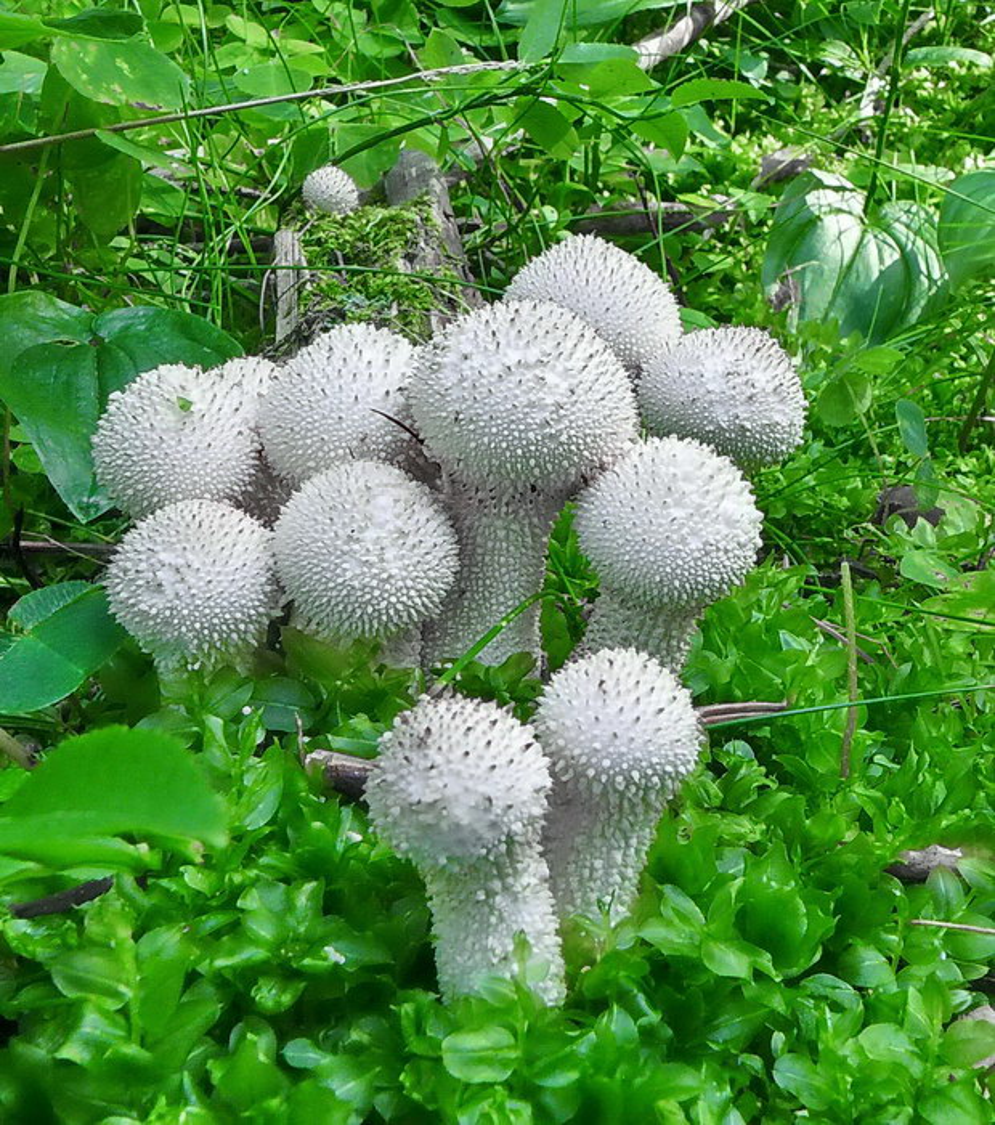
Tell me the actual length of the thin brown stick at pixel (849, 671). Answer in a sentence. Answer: The estimated length of the thin brown stick at pixel (849, 671) is 34 millimetres.
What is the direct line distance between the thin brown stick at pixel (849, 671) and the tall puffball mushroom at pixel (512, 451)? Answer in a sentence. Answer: The estimated distance from the tall puffball mushroom at pixel (512, 451) to the thin brown stick at pixel (849, 671) is 65 millimetres.
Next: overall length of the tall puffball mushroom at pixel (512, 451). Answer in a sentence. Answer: From one end to the other, the tall puffball mushroom at pixel (512, 451) is roughly 56 millimetres.
